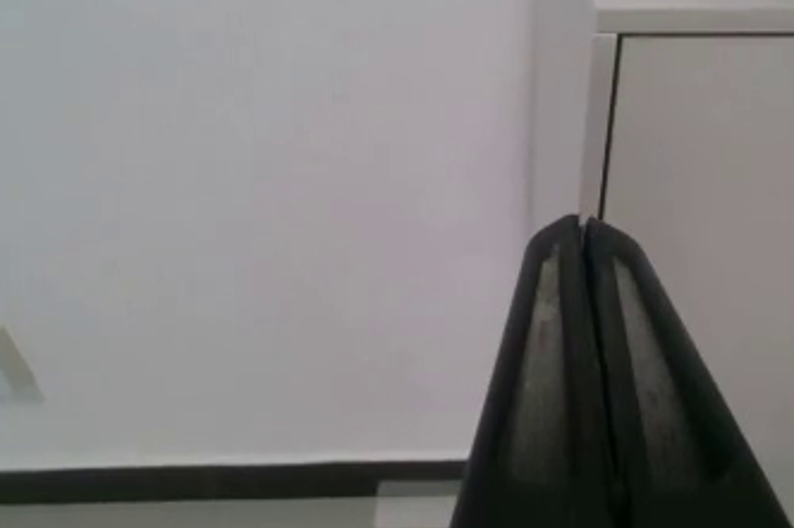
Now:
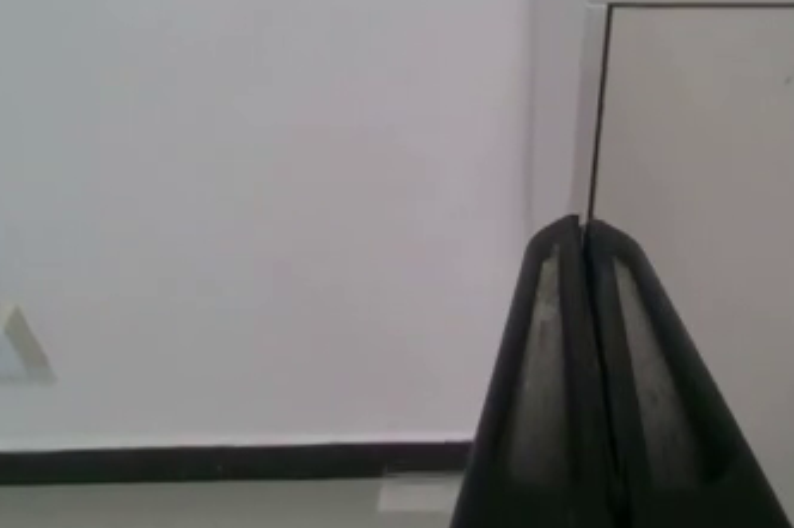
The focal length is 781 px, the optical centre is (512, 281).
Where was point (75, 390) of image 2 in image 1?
[63, 409]
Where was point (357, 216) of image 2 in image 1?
[353, 233]
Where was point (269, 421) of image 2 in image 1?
[263, 440]
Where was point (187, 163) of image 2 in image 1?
[176, 180]
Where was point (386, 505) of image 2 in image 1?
[382, 523]
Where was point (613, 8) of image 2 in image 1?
[623, 37]
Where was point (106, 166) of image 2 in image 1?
[92, 183]
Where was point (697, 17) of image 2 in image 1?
[714, 47]
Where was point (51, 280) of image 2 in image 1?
[37, 299]
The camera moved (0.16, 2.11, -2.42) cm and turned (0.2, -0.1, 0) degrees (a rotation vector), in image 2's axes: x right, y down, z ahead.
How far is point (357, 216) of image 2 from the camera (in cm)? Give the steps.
In image 1: (353, 233)
Lens distortion: small
With the camera's turn undone = (353, 233) rotated by (-0.2, 0.1, 0) degrees = (354, 236)
Disparity in y = 236 - 216 = 20 px
Pixels from centre = 236 - 281 = -45 px
Depth = (focal length * move down - pixels from centre * move ahead) / disparity = (781 * 2.11 - (-45) * (-2.42)) / 20 = (1647.91 - 108.9) / 20 = 1539.01 / 20 = 77.0 cm
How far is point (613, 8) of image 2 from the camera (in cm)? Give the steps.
In image 1: (623, 37)
Lens distortion: small
With the camera's turn undone = (623, 37) rotated by (-0.2, 0.1, 0) degrees = (624, 40)
Disparity in y = 40 - 8 = 32 px
Pixels from centre = 40 - 281 = -241 px
Depth = (focal length * move down - pixels from centre * move ahead) / disparity = (781 * 2.11 - (-241) * (-2.42)) / 32 = (1647.91 - 583.22) / 32 = 1064.69 / 32 = 33.3 cm
